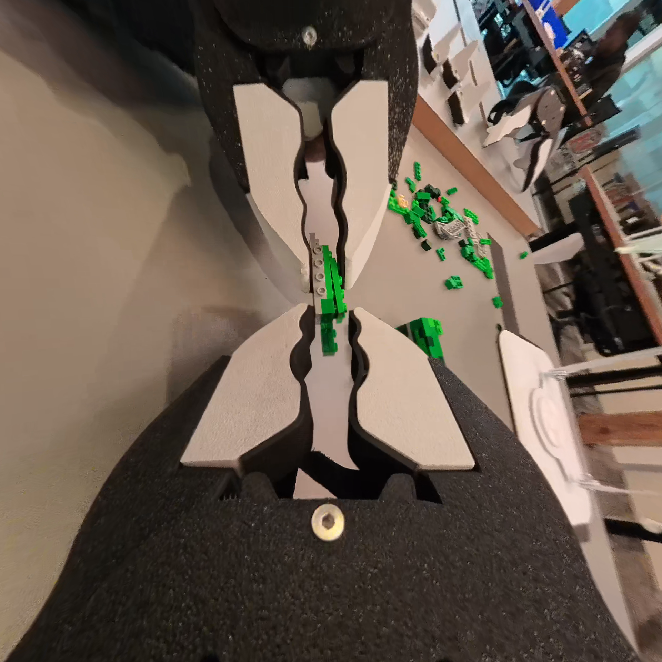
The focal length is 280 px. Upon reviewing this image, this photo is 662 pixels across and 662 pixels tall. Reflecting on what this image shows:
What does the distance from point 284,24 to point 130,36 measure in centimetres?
15.4

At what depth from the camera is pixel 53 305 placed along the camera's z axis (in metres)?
0.12

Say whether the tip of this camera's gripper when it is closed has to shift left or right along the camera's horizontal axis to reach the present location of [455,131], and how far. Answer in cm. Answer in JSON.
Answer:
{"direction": "right", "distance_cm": 19.6}

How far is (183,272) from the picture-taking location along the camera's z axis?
155 millimetres

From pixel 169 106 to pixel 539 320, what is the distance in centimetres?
57.7

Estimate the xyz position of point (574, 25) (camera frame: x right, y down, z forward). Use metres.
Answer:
(3.578, -4.484, 4.080)

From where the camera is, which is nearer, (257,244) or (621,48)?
(257,244)

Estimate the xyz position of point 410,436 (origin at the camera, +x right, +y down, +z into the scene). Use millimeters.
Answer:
(20, 26, 69)

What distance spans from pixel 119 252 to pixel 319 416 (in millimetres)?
142

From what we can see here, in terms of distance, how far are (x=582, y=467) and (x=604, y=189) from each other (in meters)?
5.01

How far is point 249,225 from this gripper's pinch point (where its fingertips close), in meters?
0.10

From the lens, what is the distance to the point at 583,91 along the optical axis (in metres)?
2.25

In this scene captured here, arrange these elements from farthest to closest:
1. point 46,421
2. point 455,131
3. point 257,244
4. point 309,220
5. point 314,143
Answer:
point 455,131 > point 309,220 > point 257,244 > point 314,143 > point 46,421

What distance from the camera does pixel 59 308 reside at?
120 mm

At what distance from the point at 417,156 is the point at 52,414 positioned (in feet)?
1.50

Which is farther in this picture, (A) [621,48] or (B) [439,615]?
(A) [621,48]

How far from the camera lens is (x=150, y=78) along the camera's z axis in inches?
7.13

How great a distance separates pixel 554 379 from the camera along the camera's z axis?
420mm

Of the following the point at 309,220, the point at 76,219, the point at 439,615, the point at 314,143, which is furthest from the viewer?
the point at 309,220

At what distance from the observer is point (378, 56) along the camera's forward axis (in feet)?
0.39

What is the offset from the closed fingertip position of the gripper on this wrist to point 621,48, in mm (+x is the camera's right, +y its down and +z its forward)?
(2377, -2305, 2130)

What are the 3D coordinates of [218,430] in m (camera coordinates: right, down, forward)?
(-0.028, 0.025, 0.069)

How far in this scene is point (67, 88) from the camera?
5.88 inches

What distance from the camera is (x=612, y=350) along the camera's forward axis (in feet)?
6.21

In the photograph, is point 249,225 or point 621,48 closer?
point 249,225

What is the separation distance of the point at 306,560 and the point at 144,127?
22.9cm

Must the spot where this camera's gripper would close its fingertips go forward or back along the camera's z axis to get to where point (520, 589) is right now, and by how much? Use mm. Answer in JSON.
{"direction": "back", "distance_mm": 101}
